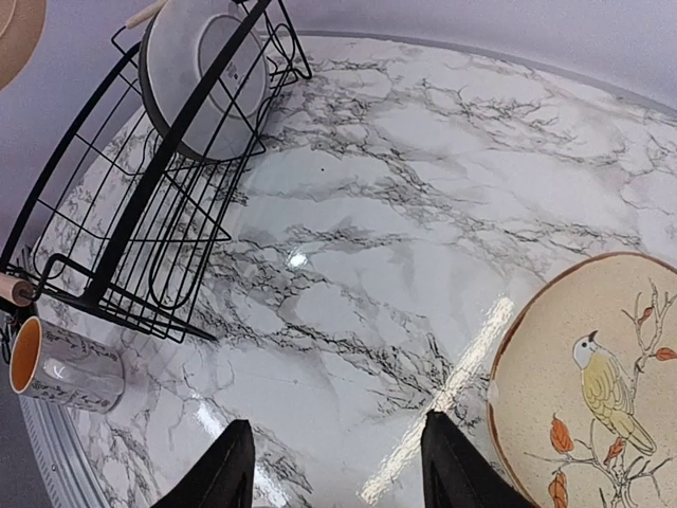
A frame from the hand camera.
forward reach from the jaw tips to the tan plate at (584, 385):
73 mm.
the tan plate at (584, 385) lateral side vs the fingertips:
Right.
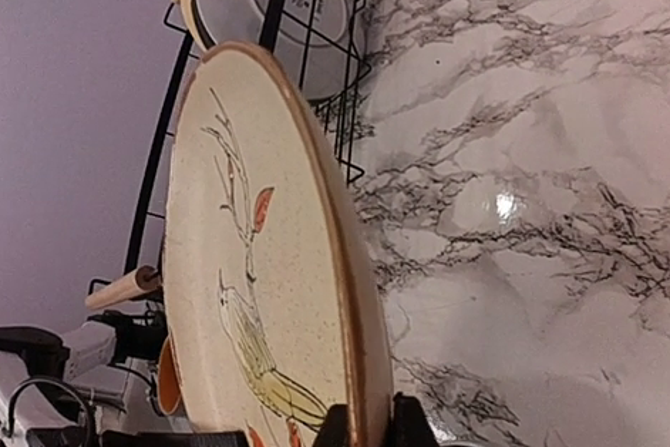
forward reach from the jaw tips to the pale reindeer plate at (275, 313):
38 mm.
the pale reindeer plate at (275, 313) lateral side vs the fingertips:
Left.
